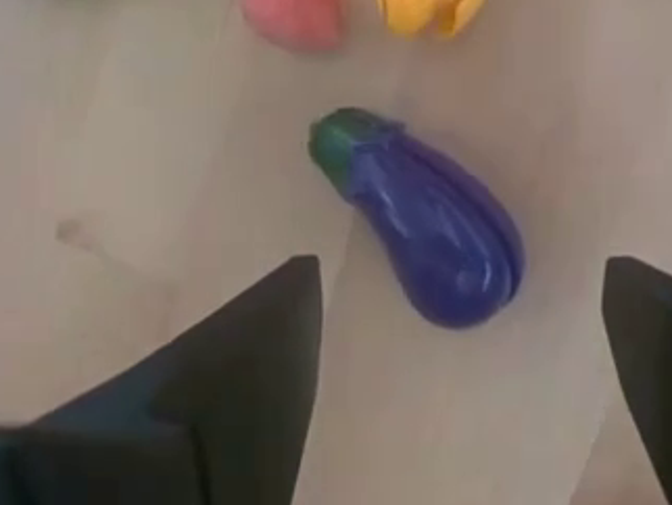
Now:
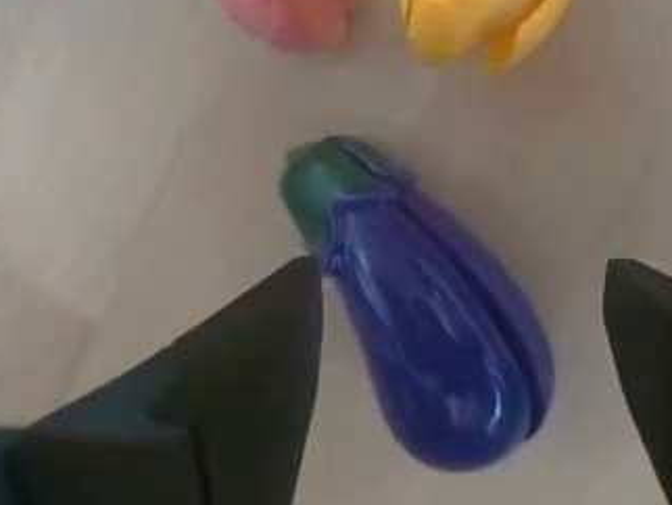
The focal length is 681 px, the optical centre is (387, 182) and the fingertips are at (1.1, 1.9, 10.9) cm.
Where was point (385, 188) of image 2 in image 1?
[385, 136]
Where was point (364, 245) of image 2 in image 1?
[379, 179]
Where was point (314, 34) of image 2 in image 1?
[318, 37]
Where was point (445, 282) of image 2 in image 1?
[445, 198]
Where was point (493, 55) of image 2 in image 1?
[445, 25]
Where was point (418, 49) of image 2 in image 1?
[395, 30]
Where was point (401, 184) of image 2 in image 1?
[396, 130]
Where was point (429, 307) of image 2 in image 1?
[435, 216]
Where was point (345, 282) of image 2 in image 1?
[369, 209]
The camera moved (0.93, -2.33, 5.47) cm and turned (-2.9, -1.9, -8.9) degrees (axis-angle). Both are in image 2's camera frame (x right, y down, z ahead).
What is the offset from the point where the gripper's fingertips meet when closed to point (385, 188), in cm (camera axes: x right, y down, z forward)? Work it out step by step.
Match in image 1: (385, 136)
Lens distortion: small
Without the rotation = (385, 136) rotated by (2.9, 1.9, 8.9) degrees = (417, 103)
Parallax in y = 103 − 188 = -85 px
Pixels from centre = 103 − 182 = -79 px
Depth = (focal length × move down − pixels from centre × move ahead) ÷ parallax = (681 × (-2.33) − (-79) × 5.47) ÷ (-85) = (-1586.73 − (-432.13)) ÷ (-85) = -1154.6 ÷ (-85) = 13.6 cm
Right of the camera = (x − centre x) × depth ÷ focal length = (385 − 387) × 13.6 ÷ 681 = 0.0 cm
Down from the camera = (y − centre y) × depth ÷ focal length = (188 − 182) × 13.6 ÷ 681 = 0.1 cm
Offset = (right, down, depth) − fingertips = (0.0, 0.1, 13.6) − (1.1, 1.9, 10.9) = (-1.1, -1.8, 2.7) cm
Is that point where the fingertips would close? no
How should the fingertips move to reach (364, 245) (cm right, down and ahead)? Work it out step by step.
Match in image 1: (379, 179)
Lens distortion: small
Without the rotation = (379, 179) rotated by (2.9, 1.9, 8.9) degrees = (405, 145)
Parallax in y = 145 − 245 = -100 px
Pixels from centre = 145 − 182 = -37 px
Depth = (focal length × move down − pixels from centre × move ahead) ÷ parallax = (681 × (-2.33) − (-37) × 5.47) ÷ (-100) = (-1586.73 − (-202.39)) ÷ (-100) = -1384.34 ÷ (-100) = 13.8 cm
Right of the camera = (x − centre x) × depth ÷ focal length = (364 − 387) × 13.8 ÷ 681 = -0.5 cm
Down from the camera = (y − centre y) × depth ÷ focal length = (245 − 182) × 13.8 ÷ 681 = 1.3 cm
Offset = (right, down, depth) − fingertips = (-0.5, 1.3, 13.8) − (1.1, 1.9, 10.9) = (-1.6, -0.6, 2.9) cm
Is that point where the fingertips would close? no
